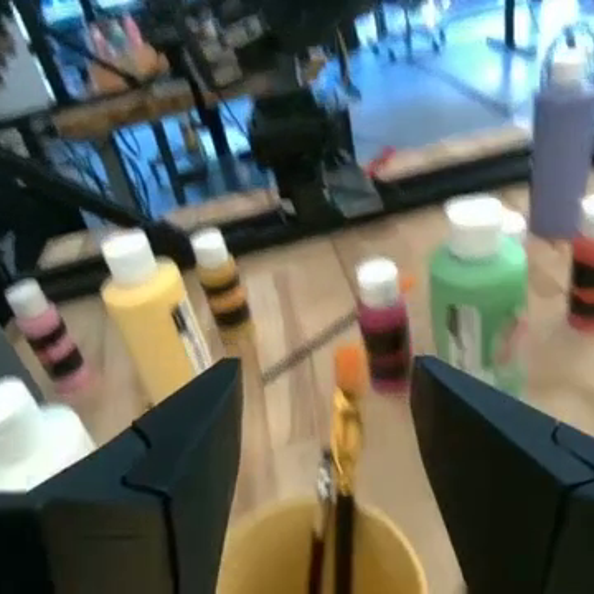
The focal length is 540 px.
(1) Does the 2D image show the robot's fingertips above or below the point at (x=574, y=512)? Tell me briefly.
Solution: In the 2D image, the robot's fingertips are above the point at (x=574, y=512).
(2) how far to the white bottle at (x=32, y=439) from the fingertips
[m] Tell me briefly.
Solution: 0.165 meters, roughly.
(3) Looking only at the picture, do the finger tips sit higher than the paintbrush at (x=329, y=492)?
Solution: Yes.
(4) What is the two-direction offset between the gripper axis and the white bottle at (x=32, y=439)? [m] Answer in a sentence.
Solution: You'd move 0.115 meters left and 0.078 meters down.
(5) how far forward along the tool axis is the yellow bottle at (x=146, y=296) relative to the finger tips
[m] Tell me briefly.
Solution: Around 0.199 meters forward.
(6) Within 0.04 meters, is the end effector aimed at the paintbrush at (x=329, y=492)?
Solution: no
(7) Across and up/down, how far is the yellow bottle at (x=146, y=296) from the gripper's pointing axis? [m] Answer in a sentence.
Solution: Shift 0.094 meters left and 0.059 meters down.
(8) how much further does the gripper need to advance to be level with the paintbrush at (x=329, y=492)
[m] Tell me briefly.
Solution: 0.064 meters along the approach axis.
